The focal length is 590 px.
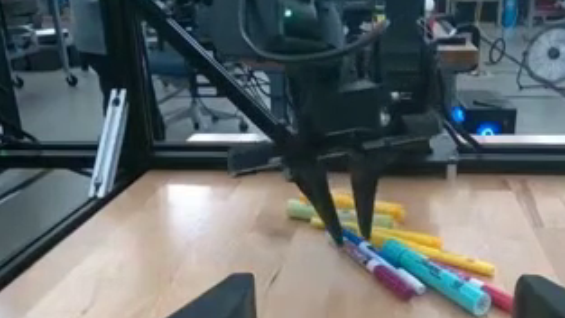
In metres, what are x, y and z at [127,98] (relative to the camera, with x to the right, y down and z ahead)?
(-0.203, -0.078, 0.804)

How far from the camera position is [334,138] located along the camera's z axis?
19.06 inches

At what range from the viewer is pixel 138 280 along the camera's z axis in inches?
20.18

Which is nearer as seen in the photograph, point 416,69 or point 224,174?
point 416,69

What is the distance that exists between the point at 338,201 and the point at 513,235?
18.7 cm

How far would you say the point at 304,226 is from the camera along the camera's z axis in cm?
61.3

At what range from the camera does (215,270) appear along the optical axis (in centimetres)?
52.5

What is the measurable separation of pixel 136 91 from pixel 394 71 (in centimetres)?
42.3

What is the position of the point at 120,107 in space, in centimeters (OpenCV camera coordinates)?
(-20.8, -6.4, 78.5)

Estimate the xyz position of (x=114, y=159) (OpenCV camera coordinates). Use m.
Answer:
(-0.207, 0.003, 0.749)

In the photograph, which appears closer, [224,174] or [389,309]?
[389,309]

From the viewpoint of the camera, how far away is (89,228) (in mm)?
632

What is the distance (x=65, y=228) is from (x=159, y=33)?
1.047ft

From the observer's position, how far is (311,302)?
1.509 ft

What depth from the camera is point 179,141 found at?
0.869m

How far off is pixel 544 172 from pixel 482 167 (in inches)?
3.28

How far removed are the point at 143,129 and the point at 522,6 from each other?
13.369 ft

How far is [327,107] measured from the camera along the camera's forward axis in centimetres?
45.9

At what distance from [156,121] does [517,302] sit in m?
0.779

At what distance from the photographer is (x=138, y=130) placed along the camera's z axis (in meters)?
0.813
